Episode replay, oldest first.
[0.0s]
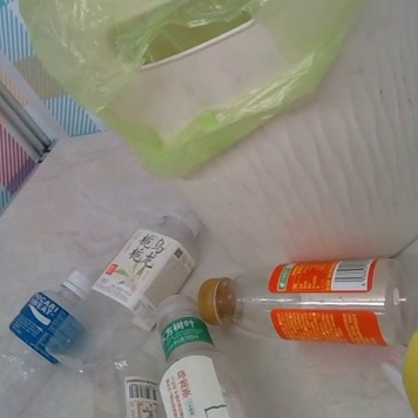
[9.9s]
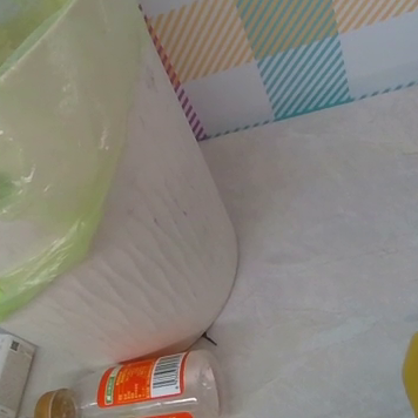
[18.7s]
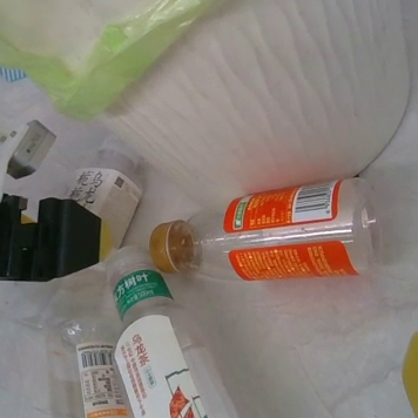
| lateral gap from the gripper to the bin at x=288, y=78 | 2.5 inches to the right. |
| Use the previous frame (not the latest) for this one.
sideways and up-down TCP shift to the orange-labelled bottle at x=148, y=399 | 0.6 inches to the left, 8.5 inches down. |
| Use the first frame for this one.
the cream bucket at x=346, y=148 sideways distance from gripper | 4.5 inches to the right. |
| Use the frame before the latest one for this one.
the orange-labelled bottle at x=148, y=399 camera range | 13.1 inches. |
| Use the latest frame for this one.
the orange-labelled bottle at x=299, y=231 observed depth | 10.6 inches. |
